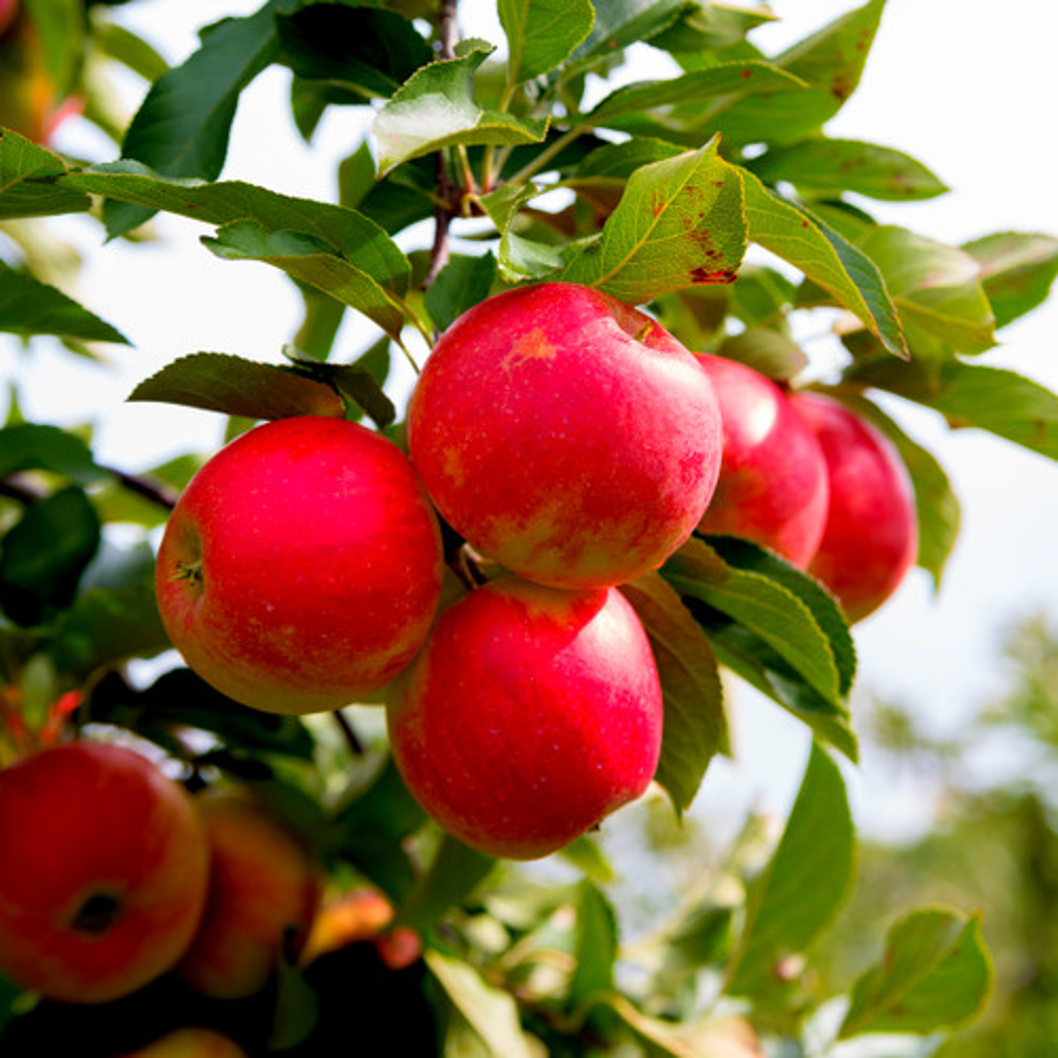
At full length, the green leaf at x=257, y=210 measures close to 0.079 m.
The object referred to as the apple cluster at x=538, y=544 is roughly 0.166 m long.
The width of the ripe red apple at x=566, y=434 is 0.069 m.
Relative to the camera, the green leaf at x=257, y=210 sits at a depth of 0.382 m.
